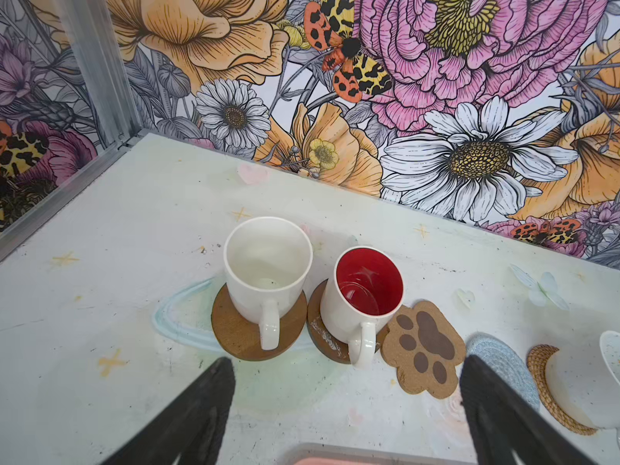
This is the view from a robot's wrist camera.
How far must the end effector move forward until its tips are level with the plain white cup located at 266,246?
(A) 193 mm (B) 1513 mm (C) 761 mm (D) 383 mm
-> (A) 193 mm
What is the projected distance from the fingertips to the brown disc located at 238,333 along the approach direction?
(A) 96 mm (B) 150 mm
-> (B) 150 mm
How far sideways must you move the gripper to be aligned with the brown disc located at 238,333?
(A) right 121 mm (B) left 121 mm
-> (B) left 121 mm
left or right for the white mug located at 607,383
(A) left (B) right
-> (B) right
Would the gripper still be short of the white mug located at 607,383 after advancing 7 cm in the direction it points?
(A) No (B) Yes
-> (B) Yes
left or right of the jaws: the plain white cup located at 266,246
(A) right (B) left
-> (B) left
